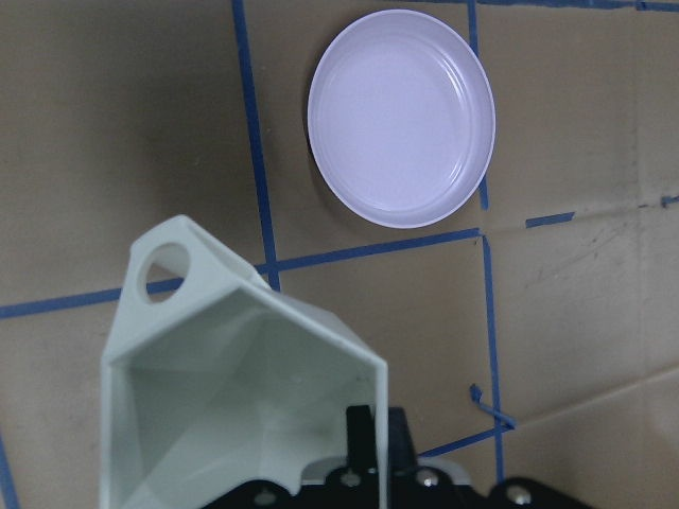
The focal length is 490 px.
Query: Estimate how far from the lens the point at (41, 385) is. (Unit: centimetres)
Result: 39.2 cm from the camera.
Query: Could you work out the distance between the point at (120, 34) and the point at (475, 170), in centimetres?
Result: My estimate is 34.1 cm.
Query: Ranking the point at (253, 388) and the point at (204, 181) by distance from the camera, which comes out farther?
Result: The point at (204, 181) is the more distant one.
